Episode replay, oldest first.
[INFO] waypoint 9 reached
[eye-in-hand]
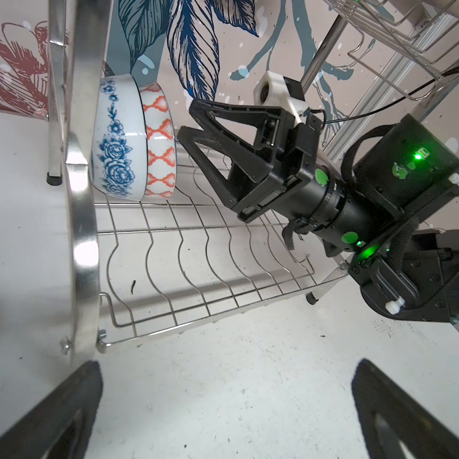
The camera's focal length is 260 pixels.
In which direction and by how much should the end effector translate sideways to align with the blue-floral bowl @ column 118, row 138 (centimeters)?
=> Left 8.6 centimetres
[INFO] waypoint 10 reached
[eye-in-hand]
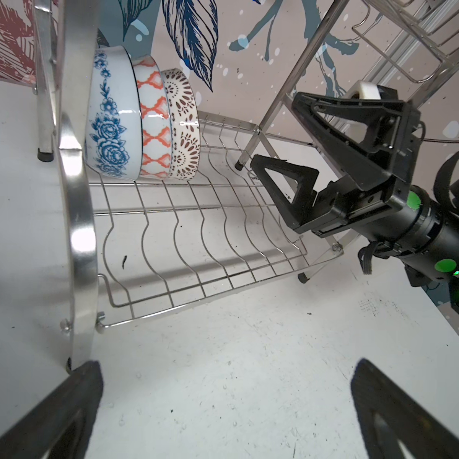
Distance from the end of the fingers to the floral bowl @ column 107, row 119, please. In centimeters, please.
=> Roughly 20.0 centimetres
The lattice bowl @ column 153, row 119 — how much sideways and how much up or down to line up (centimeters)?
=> Left 6.1 centimetres, up 6.2 centimetres
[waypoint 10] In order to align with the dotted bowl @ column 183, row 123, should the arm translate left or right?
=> Left
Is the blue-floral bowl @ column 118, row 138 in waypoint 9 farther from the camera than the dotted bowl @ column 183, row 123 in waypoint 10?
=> No
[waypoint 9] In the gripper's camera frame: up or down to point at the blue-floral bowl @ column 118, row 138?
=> Up
